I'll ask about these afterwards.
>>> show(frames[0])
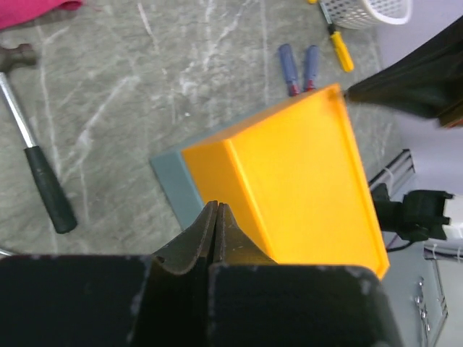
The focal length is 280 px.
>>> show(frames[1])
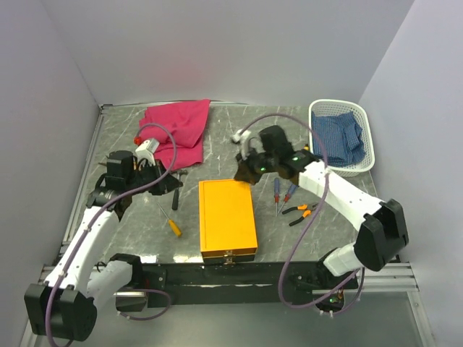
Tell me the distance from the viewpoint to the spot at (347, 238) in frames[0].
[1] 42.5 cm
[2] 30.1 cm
2
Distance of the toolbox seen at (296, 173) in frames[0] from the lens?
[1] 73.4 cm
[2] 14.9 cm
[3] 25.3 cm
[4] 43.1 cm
3
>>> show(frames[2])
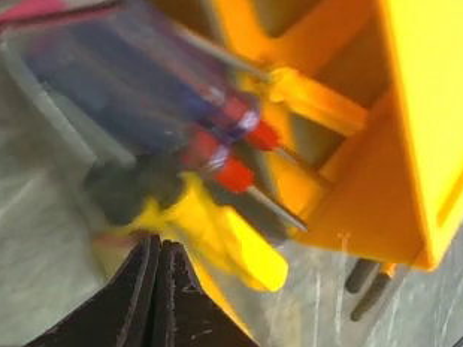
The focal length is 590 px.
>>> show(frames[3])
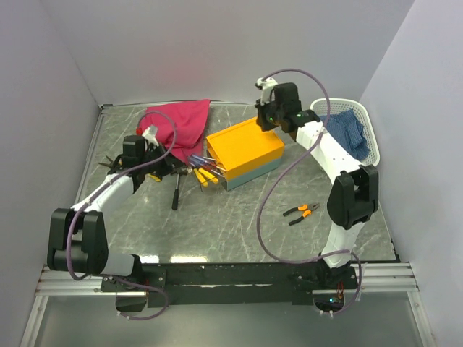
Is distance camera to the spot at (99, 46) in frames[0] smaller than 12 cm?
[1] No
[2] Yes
1
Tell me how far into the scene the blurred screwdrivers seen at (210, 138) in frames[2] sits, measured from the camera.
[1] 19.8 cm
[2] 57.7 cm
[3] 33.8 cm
1
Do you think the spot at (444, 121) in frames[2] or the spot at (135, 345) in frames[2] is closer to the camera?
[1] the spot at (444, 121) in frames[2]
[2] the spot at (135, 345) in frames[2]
2
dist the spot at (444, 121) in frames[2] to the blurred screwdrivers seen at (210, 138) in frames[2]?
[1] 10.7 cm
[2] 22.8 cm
1
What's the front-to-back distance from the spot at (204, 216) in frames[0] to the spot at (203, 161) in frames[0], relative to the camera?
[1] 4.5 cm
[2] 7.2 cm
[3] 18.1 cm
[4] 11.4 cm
4
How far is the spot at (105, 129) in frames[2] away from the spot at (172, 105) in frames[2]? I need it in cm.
2.3 cm.
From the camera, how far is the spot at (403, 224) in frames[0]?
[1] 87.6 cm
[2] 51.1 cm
2
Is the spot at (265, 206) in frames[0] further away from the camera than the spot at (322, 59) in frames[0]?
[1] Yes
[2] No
2
